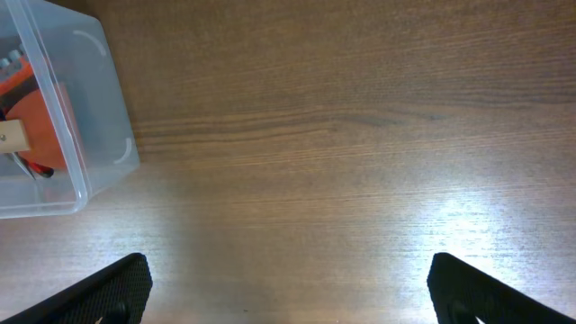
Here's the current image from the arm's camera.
Input: How far ahead along the tool axis is the container at pixel x=58, y=34 from the TCP, in cm? Reply in plain English.
Output: Still 19.3 cm.
Input: what in-plane offset gets the end effector aligned with the container at pixel x=58, y=34 in the wrist cam view
Use cm. Reply in plain English.
Output: 19.2 cm left and 6.7 cm up, roughly.
